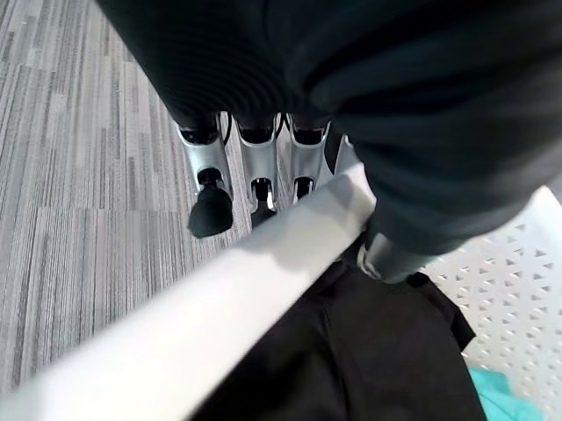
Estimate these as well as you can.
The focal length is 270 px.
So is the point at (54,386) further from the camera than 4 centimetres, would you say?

yep

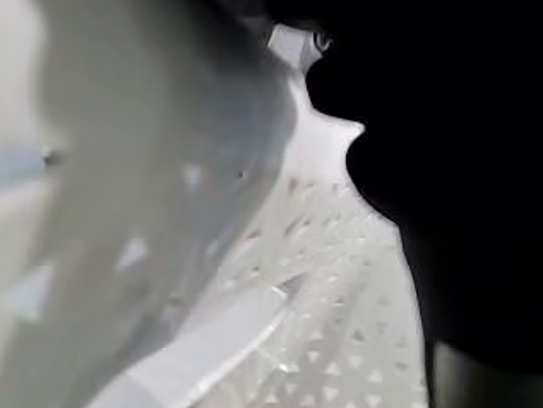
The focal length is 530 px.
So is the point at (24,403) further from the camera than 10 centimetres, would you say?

nope

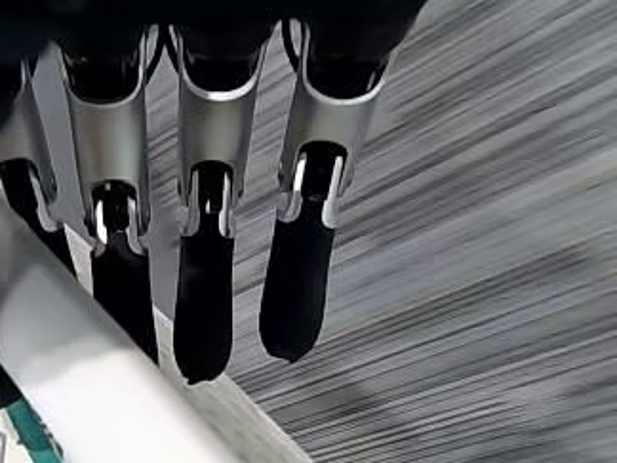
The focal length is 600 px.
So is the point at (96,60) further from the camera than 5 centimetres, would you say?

yep

